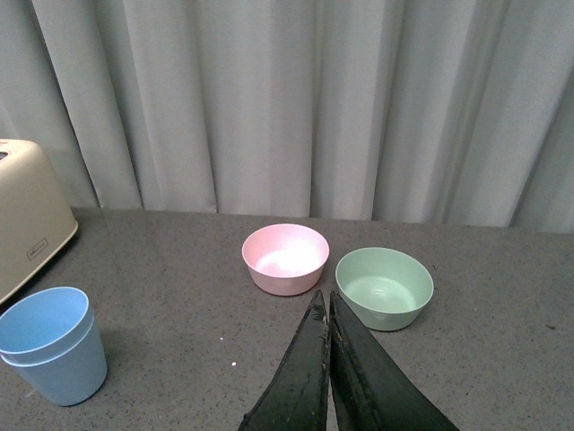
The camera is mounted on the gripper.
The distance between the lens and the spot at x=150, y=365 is 38.9 cm.
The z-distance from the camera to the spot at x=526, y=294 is 48.4 cm.
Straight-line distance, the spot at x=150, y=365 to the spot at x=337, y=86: 45.6 cm.
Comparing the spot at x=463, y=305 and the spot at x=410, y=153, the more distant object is the spot at x=410, y=153.
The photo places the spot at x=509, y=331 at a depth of 42.8 cm.
